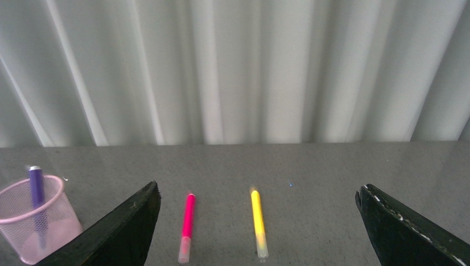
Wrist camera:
How much more must the gripper move forward for its fingers to be level with the pink pen at [187, 224]? -> Approx. 0.289 metres.
How much more must the gripper move forward for its fingers to be level with the cup at [22, 235]? -> Approx. 0.216 metres.
With respect to the gripper, is the pink pen at [187, 224] located on the left or on the right? -> Left.
